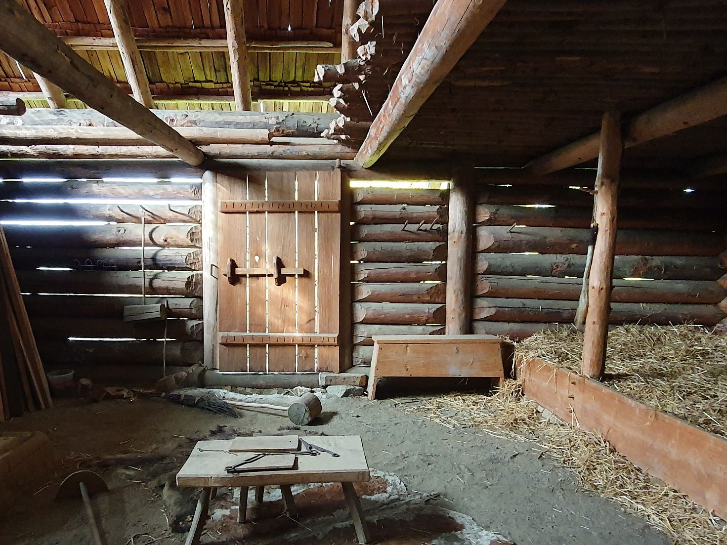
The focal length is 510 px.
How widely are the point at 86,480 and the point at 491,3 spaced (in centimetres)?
400

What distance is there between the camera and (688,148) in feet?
21.5

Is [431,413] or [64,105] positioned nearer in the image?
[431,413]

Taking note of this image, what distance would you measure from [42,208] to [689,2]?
280 inches

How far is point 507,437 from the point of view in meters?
5.11

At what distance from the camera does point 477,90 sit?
4.52m

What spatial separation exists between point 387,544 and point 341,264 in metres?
4.14

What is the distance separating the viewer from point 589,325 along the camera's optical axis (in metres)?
4.93

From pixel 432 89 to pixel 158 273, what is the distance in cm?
467

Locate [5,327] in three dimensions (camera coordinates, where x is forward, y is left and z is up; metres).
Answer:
(5.59, 4.26, -0.65)

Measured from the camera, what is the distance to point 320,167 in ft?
22.7

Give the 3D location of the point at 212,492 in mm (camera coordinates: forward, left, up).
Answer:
(3409, 1071, -1547)

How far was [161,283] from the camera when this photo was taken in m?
6.62

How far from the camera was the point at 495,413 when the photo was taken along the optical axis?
5.67 meters

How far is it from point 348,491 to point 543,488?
1.66 m

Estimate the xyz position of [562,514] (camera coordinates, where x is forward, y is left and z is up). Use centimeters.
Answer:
(365, -135, -169)

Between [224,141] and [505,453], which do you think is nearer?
[505,453]

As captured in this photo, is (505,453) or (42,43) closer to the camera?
(42,43)

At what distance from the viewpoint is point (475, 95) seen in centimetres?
464

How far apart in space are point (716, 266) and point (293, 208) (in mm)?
5539

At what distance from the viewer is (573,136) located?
600 centimetres

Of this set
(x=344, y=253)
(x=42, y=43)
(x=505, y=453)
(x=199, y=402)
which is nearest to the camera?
(x=42, y=43)

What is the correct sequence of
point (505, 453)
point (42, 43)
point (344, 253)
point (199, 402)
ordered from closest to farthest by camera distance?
point (42, 43) < point (505, 453) < point (199, 402) < point (344, 253)
